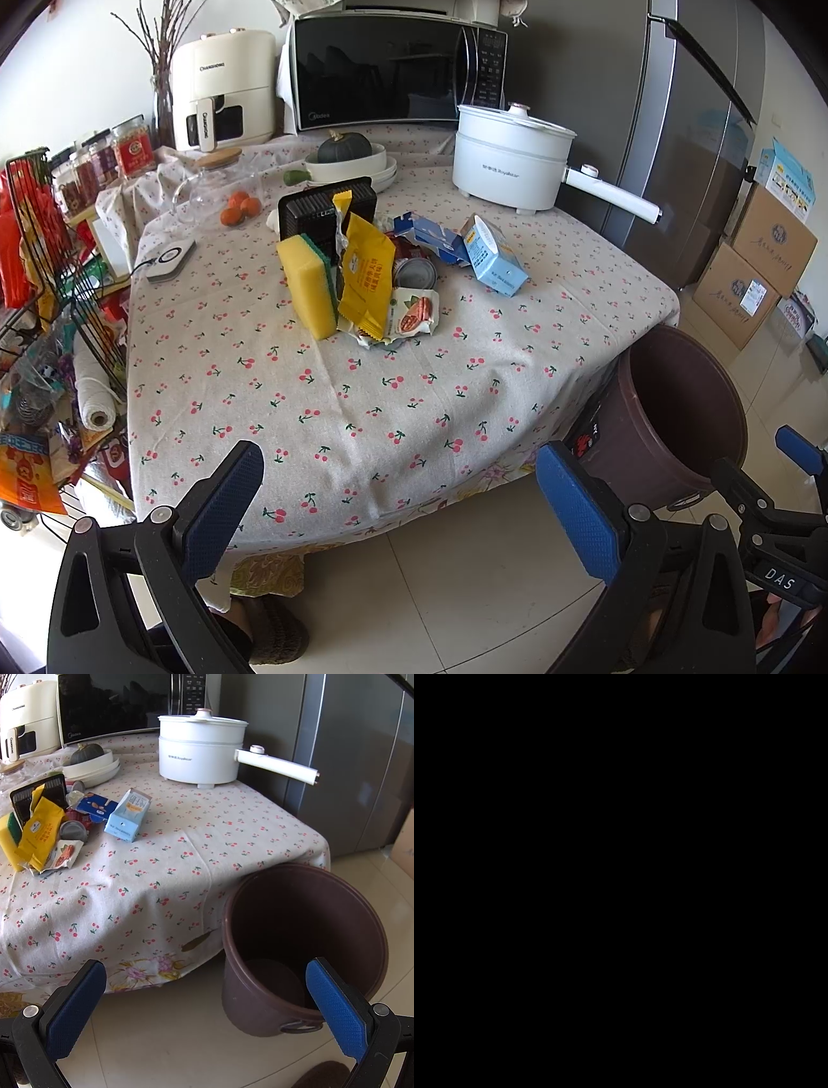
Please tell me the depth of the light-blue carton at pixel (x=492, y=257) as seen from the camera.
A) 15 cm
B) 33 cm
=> B) 33 cm
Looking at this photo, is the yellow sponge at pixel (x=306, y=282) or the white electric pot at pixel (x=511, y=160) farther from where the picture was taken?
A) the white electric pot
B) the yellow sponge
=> A) the white electric pot
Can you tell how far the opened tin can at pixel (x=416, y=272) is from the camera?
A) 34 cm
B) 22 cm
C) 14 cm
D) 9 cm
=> A) 34 cm
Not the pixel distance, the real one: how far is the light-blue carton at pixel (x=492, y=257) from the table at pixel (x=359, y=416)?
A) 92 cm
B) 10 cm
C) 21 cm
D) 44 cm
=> C) 21 cm
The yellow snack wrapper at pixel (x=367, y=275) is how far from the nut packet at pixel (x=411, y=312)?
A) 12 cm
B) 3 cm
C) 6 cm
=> C) 6 cm
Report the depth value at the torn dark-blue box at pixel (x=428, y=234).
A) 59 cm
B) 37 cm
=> B) 37 cm
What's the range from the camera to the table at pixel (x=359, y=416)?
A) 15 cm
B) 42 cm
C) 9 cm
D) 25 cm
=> D) 25 cm
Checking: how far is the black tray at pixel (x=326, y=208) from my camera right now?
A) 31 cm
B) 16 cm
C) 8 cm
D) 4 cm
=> A) 31 cm
